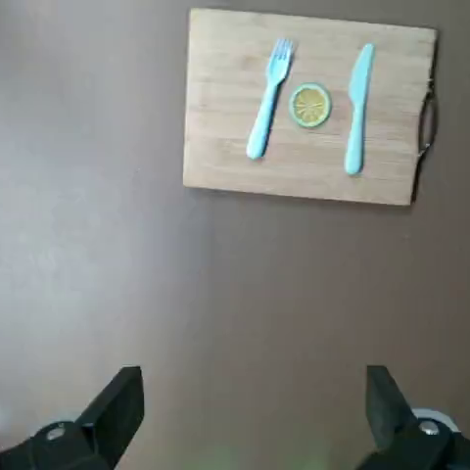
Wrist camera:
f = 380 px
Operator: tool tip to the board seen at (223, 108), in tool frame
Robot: left 68 millimetres, up 188 millimetres, forward 389 millimetres
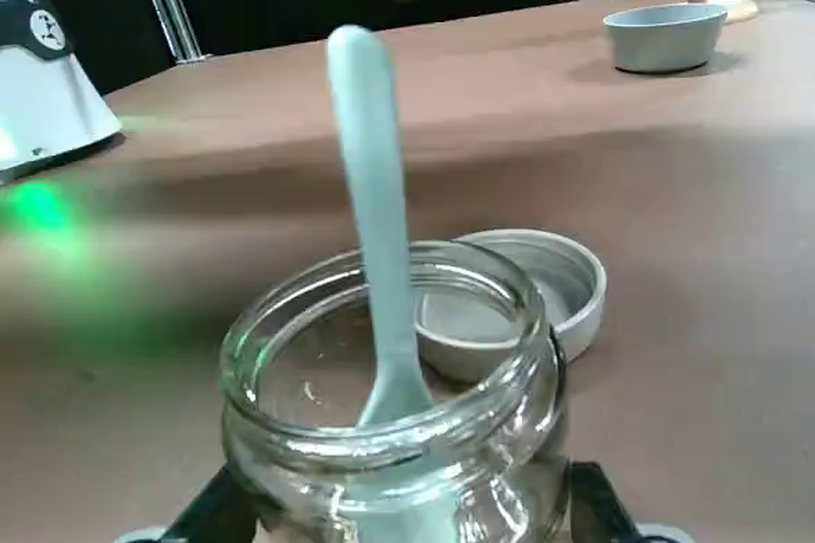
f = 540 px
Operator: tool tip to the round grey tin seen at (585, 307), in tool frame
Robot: right 59 millimetres, up 40 millimetres, forward 45 millimetres
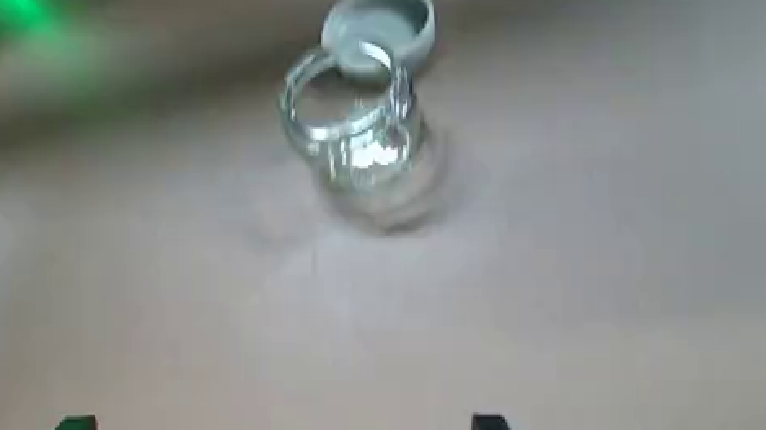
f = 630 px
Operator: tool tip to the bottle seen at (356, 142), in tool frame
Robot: right 27 millimetres, up 62 millimetres, forward 238 millimetres
